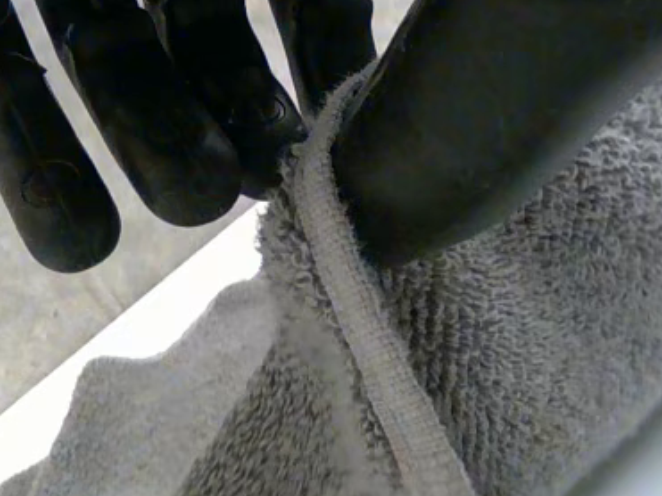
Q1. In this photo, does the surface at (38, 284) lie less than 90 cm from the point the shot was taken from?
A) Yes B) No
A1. A)

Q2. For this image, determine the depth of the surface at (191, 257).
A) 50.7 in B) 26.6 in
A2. B)

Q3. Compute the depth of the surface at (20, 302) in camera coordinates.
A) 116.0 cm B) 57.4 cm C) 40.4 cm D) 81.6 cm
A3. B)

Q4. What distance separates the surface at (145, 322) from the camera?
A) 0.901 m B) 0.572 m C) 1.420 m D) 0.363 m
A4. B)

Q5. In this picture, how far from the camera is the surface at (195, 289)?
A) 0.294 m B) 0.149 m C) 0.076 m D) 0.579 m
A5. D)

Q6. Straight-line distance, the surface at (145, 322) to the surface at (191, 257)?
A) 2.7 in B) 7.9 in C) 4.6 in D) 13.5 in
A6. C)

